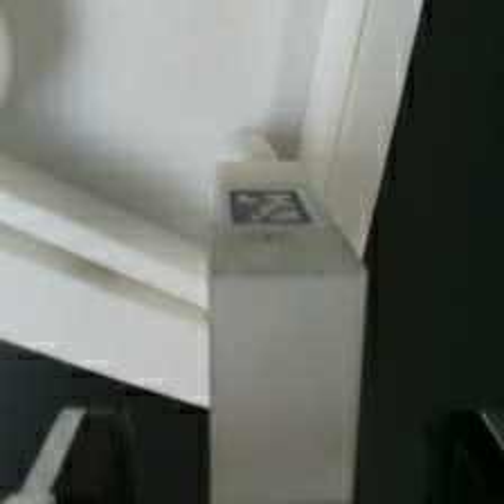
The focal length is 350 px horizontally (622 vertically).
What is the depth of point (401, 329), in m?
0.191
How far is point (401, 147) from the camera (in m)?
0.171
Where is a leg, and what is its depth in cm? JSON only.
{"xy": [286, 316], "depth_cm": 7.4}
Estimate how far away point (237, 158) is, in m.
0.145
